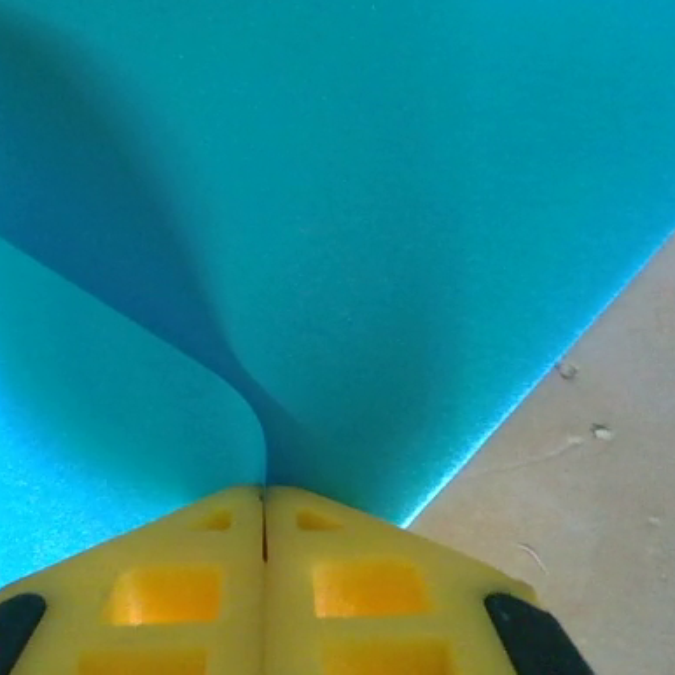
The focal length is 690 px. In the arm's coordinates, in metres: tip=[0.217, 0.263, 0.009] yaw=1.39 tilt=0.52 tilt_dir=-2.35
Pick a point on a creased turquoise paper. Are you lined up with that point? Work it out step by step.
Creased turquoise paper: pixel (275, 140)
Where the gripper would land: (265, 518)
Offset right in the image ≈ 0.002 m
Offset up in the image ≈ 0.051 m
Image right, in the arm's axes = (cos(yaw), sin(yaw)) = (cos(1.39), sin(1.39)) = (0.180, 0.984)
Image up, in the arm's axes = (-sin(yaw), cos(yaw)) = (-0.984, 0.180)
Move = offset right × image right + offset up × image up = 0.002 × (0.180, 0.984) + 0.051 × (-0.984, 0.180) = (-0.050, 0.011) m
Target = tip + move = (0.217, 0.263) + (-0.050, 0.011) = (0.167, 0.274) m
Distance to move = √((-0.050)² + 0.011²) = 0.051 m
Lined up (within 0.02 m)? 0.051 ≥ 0.02, so no
